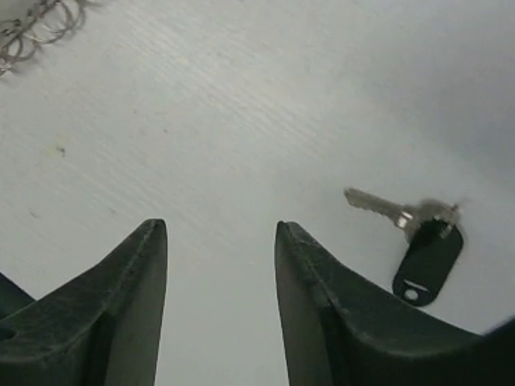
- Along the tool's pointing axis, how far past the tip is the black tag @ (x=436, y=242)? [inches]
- 2.1 in
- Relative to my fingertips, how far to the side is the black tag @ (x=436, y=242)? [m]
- Right by 0.099 m
